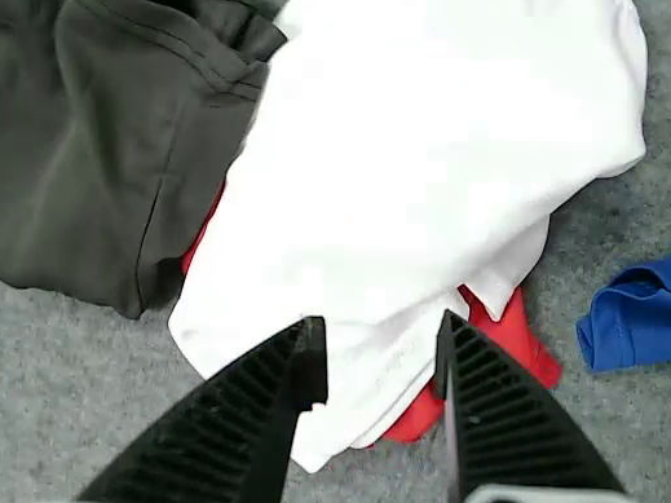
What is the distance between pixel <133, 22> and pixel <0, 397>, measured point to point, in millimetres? 216 mm
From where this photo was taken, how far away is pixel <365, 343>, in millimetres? 244 mm
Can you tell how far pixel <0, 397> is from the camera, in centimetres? 33.3 cm
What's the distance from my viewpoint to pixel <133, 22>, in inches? 11.2 in
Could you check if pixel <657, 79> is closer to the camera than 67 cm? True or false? true
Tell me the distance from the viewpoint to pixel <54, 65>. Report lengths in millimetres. 314 mm
